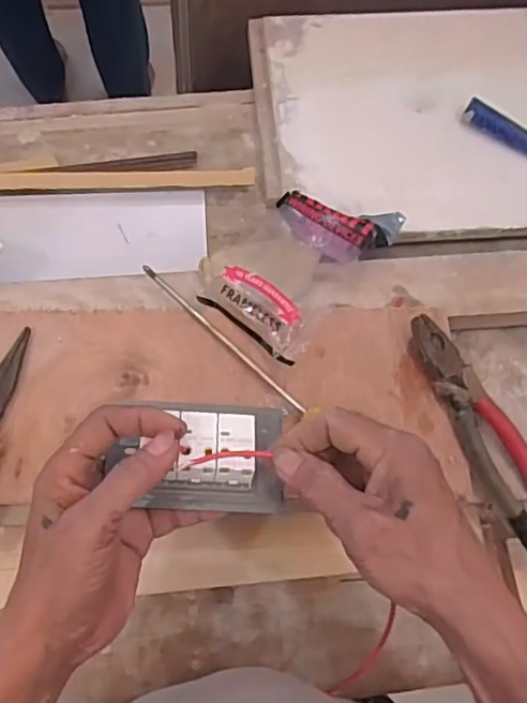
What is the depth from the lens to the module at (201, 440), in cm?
39.0
